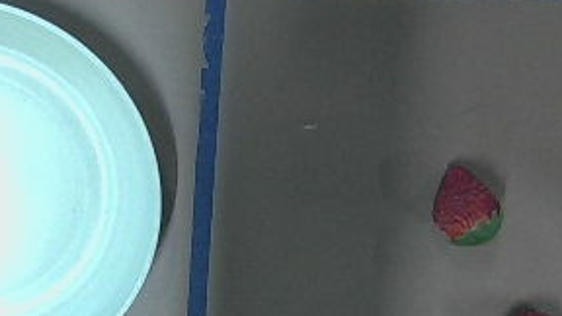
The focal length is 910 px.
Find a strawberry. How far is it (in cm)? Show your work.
Location: (465, 203)
Edge pixels: (440, 184), (492, 236)
Apparent size = sqrt((492 - 440)**2 + (236 - 184)**2) = 74 px
True size ~ 3.6 cm
Depth = focal length * true size / apparent size = 910 * 3.6 / 74 = 44.3 cm
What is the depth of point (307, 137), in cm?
45.7
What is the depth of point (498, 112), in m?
0.45
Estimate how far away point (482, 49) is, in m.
0.45
